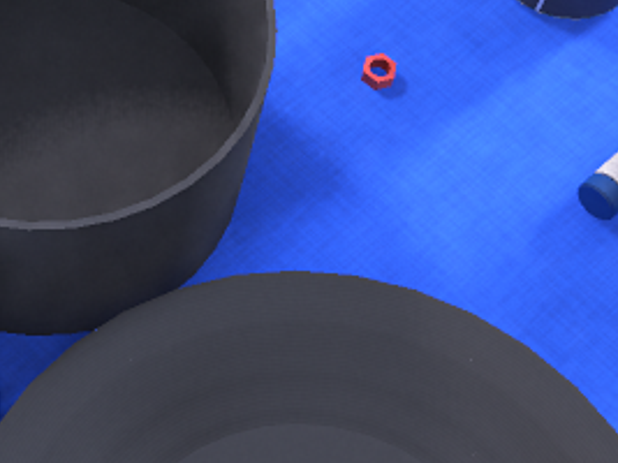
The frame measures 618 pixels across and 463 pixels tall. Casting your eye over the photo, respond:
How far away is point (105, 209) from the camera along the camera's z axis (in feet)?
2.21

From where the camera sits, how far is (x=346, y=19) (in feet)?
2.42

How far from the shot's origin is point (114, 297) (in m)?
0.63

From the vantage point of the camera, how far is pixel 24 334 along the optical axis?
64.9 cm

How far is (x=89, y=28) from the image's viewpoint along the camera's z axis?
71.3 centimetres

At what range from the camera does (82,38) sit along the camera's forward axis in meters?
0.71
